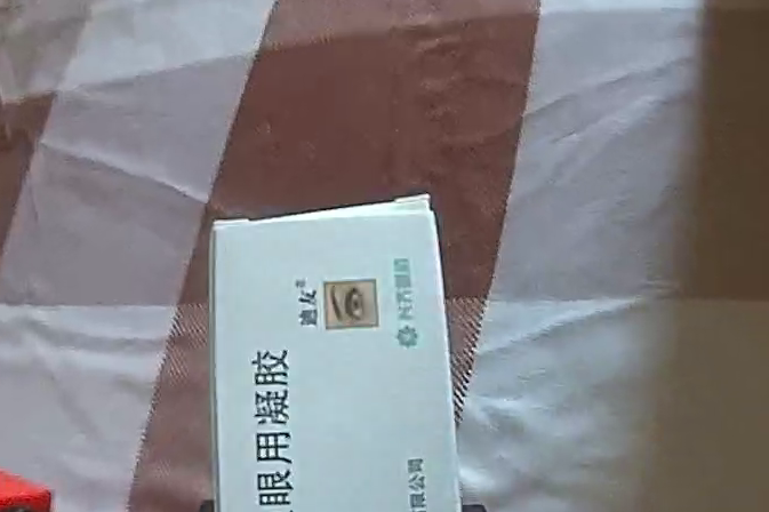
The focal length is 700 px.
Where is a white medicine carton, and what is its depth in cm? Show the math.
Pixel: (337, 492)
Edge pixels: (216, 498), (457, 486)
Apparent size = sqrt((457 - 216)**2 + (498 - 486)**2) = 241 px
True size ~ 3.6 cm
Depth = focal length * true size / apparent size = 700 * 3.6 / 241 = 10.5 cm
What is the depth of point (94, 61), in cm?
29.6
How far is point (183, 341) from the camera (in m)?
0.243
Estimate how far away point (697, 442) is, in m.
0.175
